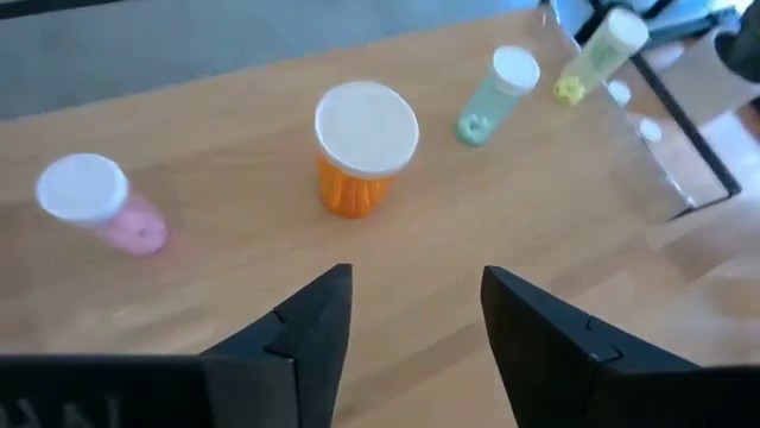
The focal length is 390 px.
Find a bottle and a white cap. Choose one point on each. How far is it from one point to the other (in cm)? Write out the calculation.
Bottle: at (86, 195), depth ~ 13.8 cm
White cap: at (365, 120), depth ~ 16.8 cm
Offset across the image ~ 10.6 cm
Depth offset = 16.8 - 13.8 = 3.0 cm
Total distance = sqrt(offset across the image**2 + depth offset**2) = sqrt(10.6**2 + 3.0**2) = 11.0 cm
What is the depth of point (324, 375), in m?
0.077
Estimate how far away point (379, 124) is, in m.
0.169
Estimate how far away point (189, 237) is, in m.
0.201
